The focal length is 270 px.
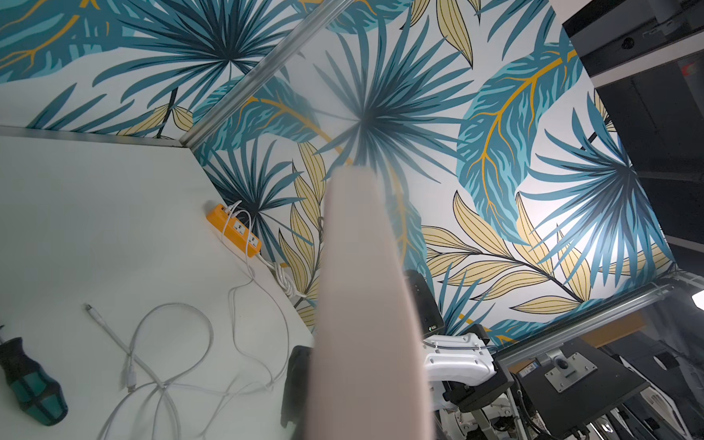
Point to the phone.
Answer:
(369, 318)

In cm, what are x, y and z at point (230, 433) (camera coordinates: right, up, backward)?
(-21.2, -34.8, -45.6)

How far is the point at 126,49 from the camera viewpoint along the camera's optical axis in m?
0.453

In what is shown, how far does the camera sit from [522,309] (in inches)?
30.84

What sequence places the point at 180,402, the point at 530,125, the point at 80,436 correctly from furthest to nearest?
the point at 530,125 → the point at 180,402 → the point at 80,436

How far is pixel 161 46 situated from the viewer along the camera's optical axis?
493 millimetres

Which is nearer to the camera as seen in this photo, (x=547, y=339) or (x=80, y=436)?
(x=80, y=436)

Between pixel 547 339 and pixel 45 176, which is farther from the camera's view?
pixel 547 339

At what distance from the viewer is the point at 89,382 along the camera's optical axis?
13.26 inches

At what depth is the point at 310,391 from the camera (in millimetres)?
60

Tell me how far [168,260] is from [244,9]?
19.58 inches

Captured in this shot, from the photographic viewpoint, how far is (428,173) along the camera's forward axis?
29.06 inches

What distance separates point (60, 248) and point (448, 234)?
796 mm

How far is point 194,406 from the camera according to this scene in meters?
0.429

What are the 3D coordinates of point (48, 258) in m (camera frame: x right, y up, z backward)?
(-0.427, -0.051, -0.367)

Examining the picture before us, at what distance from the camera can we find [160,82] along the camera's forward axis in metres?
0.563

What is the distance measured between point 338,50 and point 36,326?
2.498 ft

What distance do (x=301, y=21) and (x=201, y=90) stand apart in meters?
0.301
